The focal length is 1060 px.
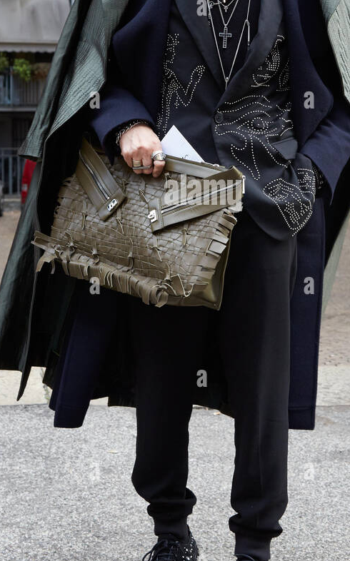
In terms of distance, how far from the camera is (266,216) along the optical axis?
9.24 ft

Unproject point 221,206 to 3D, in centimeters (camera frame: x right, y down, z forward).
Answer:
(12, -19, 267)

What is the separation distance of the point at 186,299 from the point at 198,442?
2.45 meters

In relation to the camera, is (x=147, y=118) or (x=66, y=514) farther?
(x=66, y=514)

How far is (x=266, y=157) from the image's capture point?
2864mm

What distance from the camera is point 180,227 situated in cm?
273

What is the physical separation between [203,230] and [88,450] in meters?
2.40

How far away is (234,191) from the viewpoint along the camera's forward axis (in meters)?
2.66

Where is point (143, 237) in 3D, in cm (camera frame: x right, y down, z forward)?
(-8, -11, 279)

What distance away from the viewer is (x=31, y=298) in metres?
3.20

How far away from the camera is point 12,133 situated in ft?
109

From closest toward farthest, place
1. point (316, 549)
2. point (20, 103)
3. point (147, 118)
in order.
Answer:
point (147, 118) → point (316, 549) → point (20, 103)

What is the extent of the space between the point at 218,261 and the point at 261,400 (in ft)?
1.63

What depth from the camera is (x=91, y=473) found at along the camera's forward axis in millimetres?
4515

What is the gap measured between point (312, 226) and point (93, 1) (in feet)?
2.99

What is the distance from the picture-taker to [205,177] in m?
2.70

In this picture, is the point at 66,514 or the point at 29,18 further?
the point at 29,18

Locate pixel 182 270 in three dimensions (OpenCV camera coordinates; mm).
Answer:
(19, -25, 2704)

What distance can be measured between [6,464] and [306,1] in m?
2.58

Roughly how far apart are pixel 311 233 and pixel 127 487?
1.69 meters

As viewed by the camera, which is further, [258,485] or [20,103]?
[20,103]

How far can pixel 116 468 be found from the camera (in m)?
4.58

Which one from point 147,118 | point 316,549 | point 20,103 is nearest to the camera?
point 147,118
